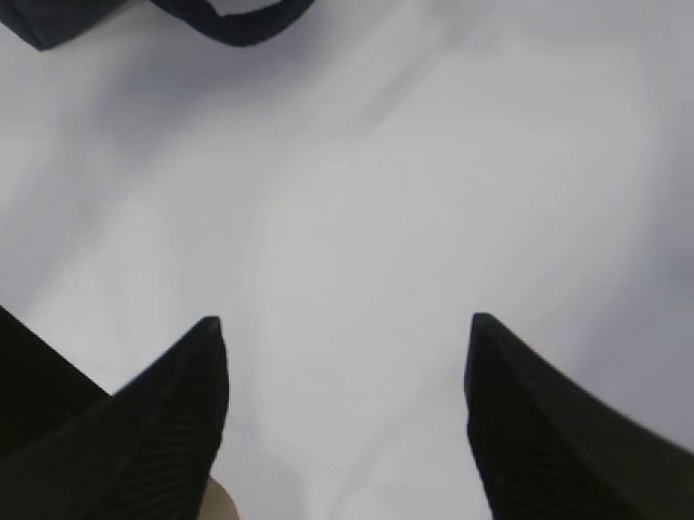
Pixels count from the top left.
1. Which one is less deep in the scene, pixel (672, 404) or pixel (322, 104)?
pixel (322, 104)
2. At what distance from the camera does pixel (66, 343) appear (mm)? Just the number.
340
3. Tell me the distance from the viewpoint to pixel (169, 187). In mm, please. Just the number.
336
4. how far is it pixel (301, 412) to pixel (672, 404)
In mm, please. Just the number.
277
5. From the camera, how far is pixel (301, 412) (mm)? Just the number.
363
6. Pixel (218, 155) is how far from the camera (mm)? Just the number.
337
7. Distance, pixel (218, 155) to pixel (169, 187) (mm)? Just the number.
37
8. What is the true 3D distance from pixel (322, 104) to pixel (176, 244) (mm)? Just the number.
129
